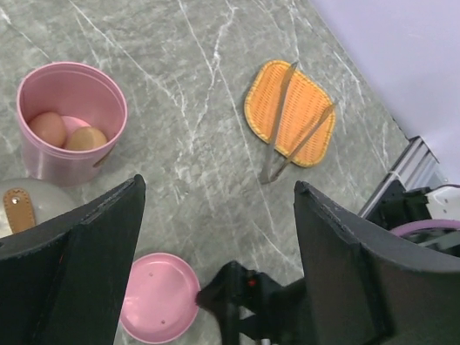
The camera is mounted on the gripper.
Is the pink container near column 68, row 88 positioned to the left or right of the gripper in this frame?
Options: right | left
left

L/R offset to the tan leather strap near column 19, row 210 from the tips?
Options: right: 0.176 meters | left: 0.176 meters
left: 0.176 meters

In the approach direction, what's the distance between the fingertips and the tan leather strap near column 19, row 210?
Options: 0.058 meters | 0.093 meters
0.058 meters

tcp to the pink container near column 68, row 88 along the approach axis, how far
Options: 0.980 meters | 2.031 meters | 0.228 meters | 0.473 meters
0.228 meters

